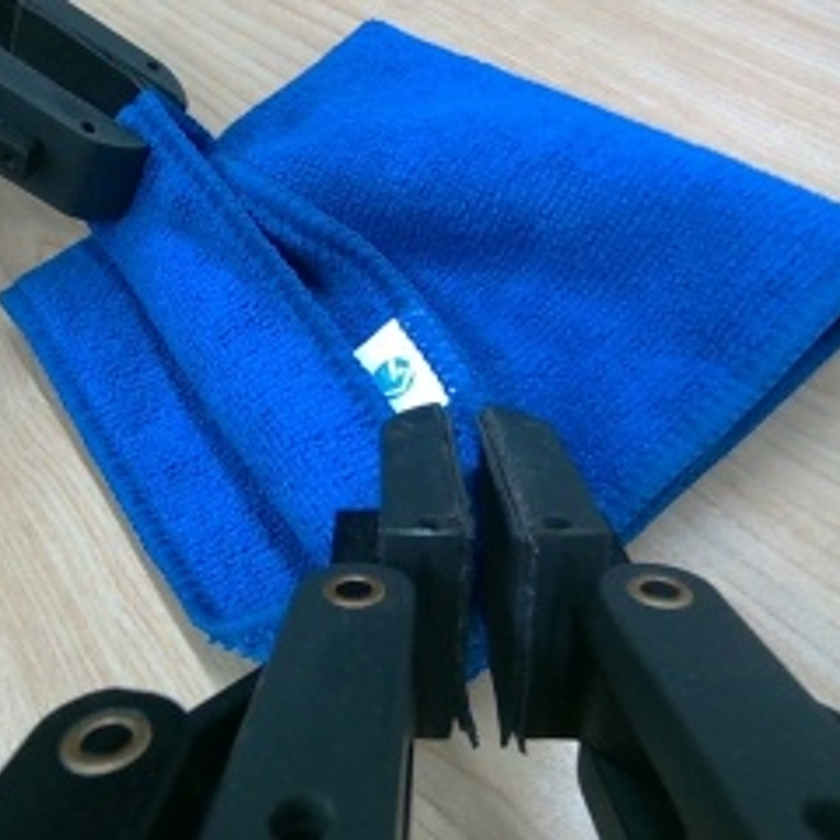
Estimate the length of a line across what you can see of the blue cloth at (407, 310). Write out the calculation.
Physical span ≈ 14.8 cm
Edge pixels: (75, 419), (787, 186)
Apparent span = √((787 - 75)² + (419 - 186)²) = 749 px
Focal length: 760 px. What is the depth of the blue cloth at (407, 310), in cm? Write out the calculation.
Depth = focal length · physical span / apparent span = 760 · 14.8 / 749 = 15.0 cm
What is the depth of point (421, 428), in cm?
9.9
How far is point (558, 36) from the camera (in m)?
0.239
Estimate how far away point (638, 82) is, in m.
0.219
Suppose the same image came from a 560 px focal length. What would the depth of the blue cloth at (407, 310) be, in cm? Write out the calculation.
Depth = focal length · physical span / apparent span = 560 · 14.8 / 749 = 11.1 cm
